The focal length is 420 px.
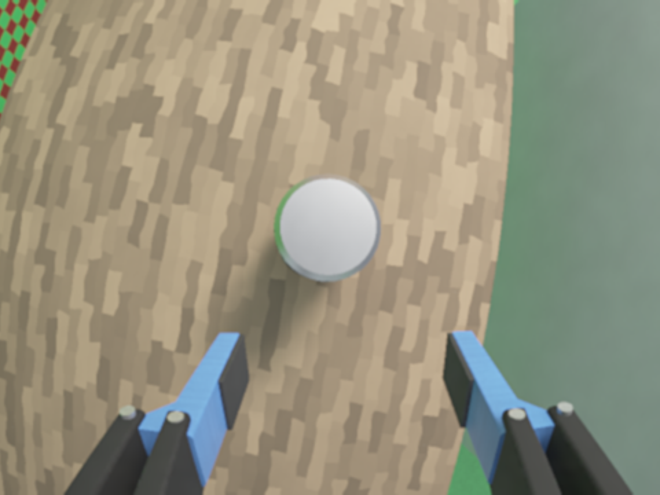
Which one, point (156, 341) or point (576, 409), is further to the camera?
point (576, 409)

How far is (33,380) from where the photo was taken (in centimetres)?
33.4

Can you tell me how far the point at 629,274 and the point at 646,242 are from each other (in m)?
0.061

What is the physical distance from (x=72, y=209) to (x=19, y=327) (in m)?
0.133

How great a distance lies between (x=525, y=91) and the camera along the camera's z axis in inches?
39.08

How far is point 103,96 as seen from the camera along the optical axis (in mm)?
357

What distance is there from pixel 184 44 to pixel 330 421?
39.1cm

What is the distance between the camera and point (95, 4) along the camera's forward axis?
1.180 ft

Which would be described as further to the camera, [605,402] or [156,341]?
[605,402]

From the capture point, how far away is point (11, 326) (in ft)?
1.098

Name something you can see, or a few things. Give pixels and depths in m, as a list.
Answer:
- can (326, 227): 0.250 m

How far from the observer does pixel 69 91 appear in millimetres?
353

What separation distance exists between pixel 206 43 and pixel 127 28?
0.095 m

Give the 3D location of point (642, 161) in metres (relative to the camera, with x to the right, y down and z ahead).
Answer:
(0.517, -0.143, 0.548)

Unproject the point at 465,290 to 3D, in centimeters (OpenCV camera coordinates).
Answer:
(12.9, 4.1, 38.4)

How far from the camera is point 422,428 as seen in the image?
372 millimetres

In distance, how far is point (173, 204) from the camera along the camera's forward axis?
360 millimetres
